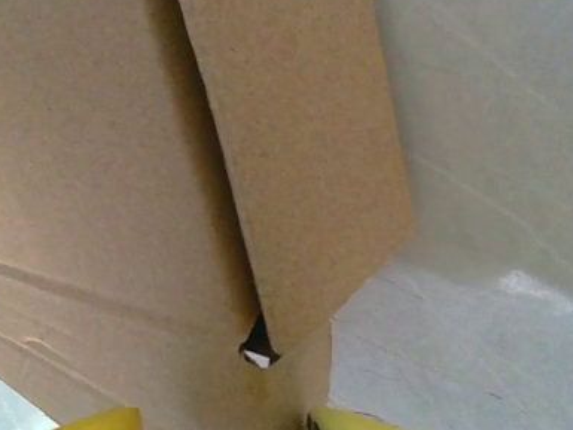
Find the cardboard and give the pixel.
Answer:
(14, 84)

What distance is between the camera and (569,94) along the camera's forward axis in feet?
0.286

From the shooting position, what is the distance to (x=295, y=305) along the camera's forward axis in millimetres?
84

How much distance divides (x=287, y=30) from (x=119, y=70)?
0.074 ft

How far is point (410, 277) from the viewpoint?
117 mm

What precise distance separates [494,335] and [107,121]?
3.10 inches

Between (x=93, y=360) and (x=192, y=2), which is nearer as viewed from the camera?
(x=192, y=2)

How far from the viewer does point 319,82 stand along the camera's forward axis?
0.082 meters

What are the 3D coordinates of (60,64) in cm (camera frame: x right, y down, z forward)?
(-3.3, -2.2, 8.3)

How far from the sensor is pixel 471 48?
3.62 inches

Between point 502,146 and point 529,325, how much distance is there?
1.30 inches

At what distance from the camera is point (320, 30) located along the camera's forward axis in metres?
0.081

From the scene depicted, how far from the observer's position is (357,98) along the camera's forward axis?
0.090 metres

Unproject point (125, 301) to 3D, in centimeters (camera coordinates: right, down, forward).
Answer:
(-2.9, 1.6, 10.3)

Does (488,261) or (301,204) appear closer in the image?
(301,204)

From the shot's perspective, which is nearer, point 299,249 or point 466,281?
point 299,249

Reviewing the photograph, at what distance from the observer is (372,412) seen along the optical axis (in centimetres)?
14.1

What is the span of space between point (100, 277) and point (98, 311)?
0.42 inches
